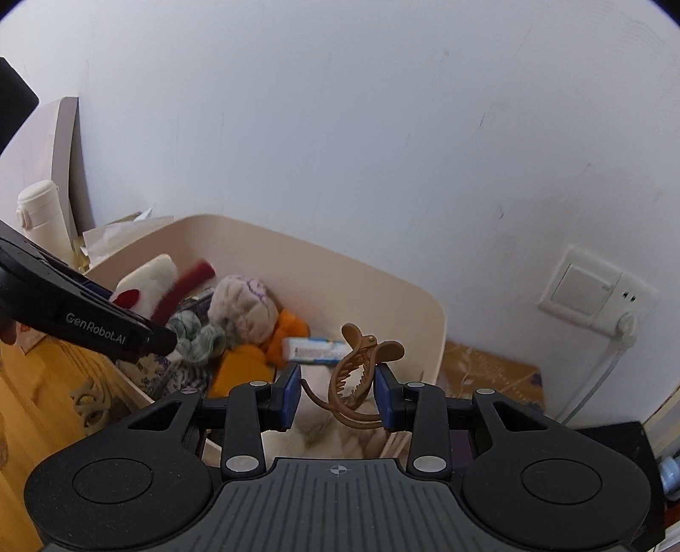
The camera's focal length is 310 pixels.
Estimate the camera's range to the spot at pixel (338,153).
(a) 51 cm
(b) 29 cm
(b) 29 cm
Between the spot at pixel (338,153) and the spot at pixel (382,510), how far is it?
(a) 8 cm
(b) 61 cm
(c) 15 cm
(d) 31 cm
(d) 31 cm
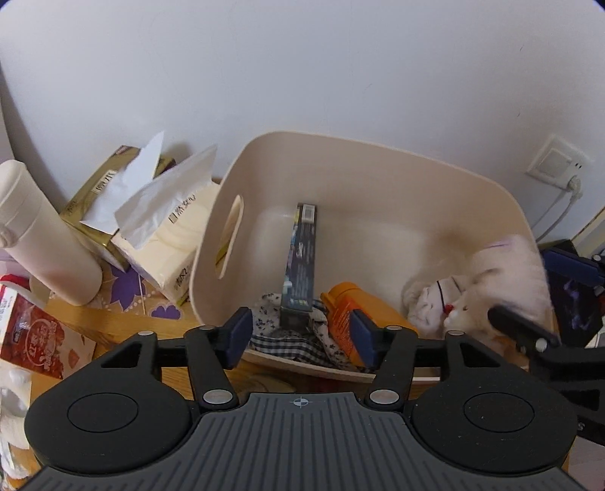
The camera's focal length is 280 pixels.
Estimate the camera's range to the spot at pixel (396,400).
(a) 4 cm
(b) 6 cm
(b) 6 cm
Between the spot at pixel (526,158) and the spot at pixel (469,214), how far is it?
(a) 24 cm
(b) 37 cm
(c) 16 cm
(c) 16 cm
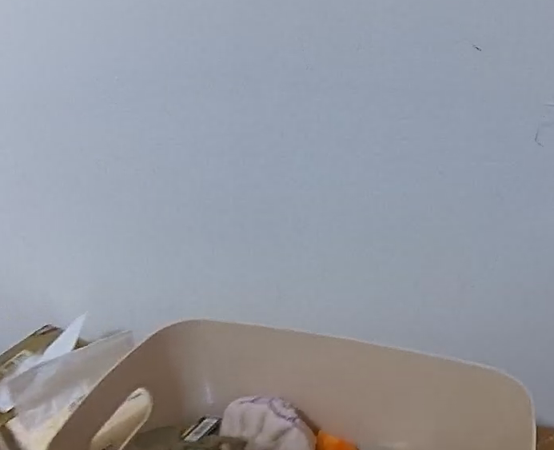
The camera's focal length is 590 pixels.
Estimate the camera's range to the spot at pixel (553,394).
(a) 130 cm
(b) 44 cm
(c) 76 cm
(b) 44 cm
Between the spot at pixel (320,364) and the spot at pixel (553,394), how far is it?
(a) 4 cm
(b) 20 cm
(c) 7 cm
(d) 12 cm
(b) 20 cm
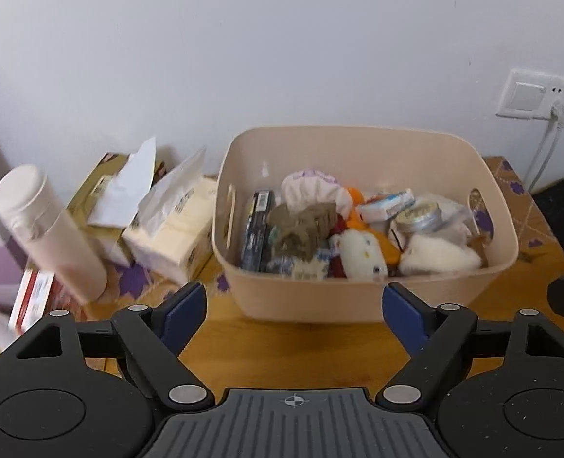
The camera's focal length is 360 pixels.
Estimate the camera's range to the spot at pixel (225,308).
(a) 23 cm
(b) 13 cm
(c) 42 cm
(c) 42 cm
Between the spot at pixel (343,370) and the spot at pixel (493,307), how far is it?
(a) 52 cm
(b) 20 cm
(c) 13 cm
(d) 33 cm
(b) 20 cm
